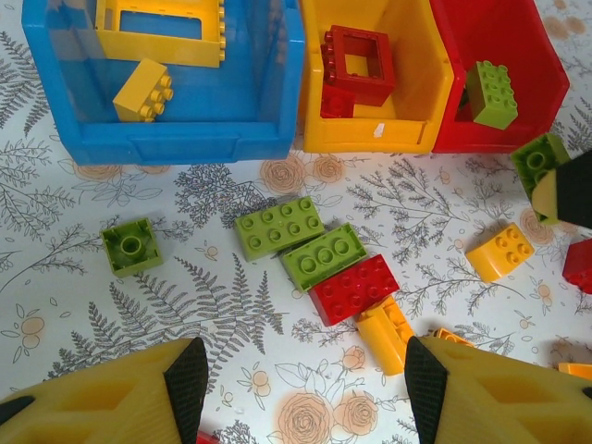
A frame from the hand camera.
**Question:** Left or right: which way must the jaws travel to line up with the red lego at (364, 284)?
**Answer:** right

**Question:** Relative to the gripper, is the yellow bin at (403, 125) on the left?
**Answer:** no

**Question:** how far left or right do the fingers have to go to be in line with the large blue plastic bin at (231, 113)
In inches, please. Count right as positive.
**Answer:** -2.5

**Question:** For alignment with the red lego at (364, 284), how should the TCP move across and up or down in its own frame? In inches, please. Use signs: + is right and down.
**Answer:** [1.9, 3.6]

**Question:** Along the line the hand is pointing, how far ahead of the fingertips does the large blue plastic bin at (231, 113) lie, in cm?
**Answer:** 25.9

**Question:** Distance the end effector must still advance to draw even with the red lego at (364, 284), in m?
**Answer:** 0.159

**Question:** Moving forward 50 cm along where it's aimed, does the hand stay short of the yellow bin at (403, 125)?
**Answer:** no

